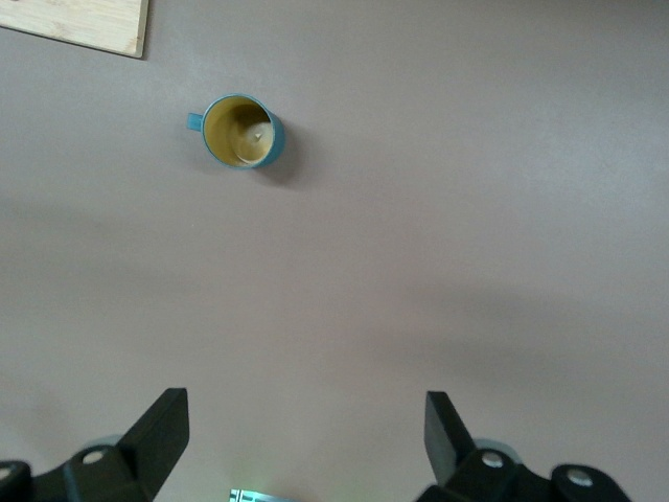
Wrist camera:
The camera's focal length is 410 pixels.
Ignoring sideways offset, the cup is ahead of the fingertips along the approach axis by 39.8 cm.
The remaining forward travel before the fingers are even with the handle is 33.4 cm.
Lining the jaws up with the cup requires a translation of 11.1 cm left and 17.4 cm up.
